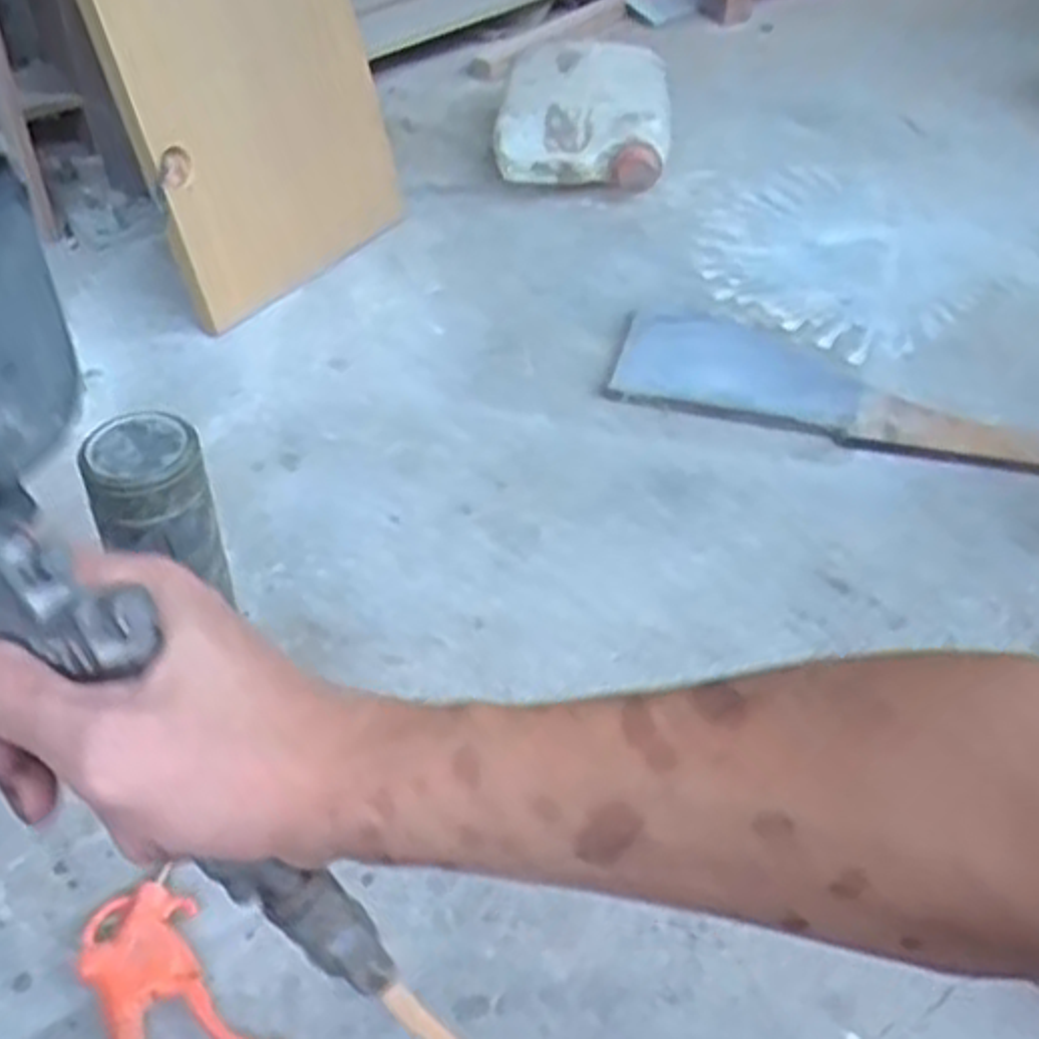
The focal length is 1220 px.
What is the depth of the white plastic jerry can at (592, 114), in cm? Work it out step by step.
Edge pixels: (494, 122), (671, 122)
Real size ≈ 20.1 cm
Size in the image = 671 − 494 = 177 px
Distance from the camera = focal length × real size ÷ size in the image = 1220 × 20.1 ÷ 177 = 138.5 cm
